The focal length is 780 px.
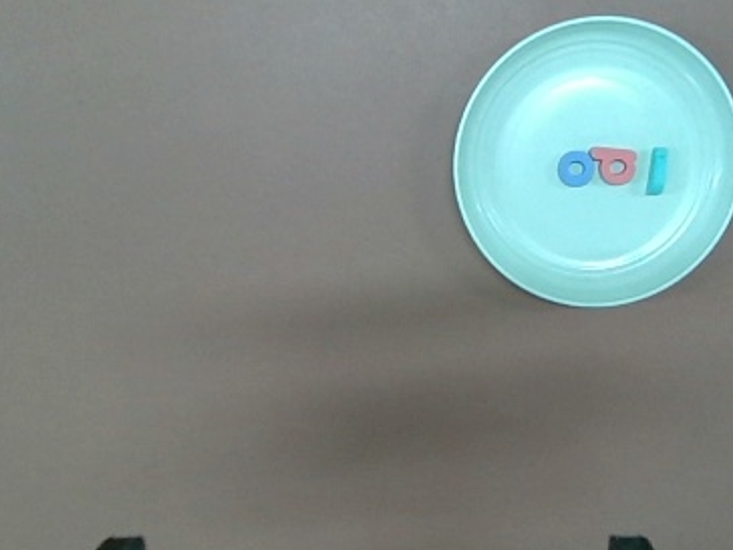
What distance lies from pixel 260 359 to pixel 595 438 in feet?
0.85

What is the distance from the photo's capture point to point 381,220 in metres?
0.56

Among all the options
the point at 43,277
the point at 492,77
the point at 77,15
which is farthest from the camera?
the point at 43,277

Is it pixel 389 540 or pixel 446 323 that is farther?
pixel 389 540

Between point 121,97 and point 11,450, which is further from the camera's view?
point 11,450

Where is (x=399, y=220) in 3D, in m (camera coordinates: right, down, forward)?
(0.025, -0.039, 0.562)

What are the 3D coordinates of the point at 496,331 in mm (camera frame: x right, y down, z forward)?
(97, 42, 572)

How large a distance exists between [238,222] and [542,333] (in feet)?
0.78

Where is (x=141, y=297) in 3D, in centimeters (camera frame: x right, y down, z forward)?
(-16.5, 1.6, 59.2)

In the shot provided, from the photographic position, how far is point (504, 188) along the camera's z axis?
0.54m

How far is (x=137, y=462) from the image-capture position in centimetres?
62.0

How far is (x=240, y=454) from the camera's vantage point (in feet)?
2.00

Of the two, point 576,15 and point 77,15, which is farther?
point 77,15

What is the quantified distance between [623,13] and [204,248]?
13.39 inches

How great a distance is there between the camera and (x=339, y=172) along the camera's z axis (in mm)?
560

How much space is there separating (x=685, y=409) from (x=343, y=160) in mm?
314

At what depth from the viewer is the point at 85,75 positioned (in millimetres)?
564

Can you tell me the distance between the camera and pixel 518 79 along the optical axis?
1.720 feet

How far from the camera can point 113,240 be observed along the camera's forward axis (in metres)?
0.59

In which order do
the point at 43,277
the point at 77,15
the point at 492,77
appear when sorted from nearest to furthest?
the point at 492,77 < the point at 77,15 < the point at 43,277

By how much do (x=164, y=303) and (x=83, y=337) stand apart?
6.8cm

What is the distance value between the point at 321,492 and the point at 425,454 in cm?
8.7

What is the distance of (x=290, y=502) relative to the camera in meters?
0.61
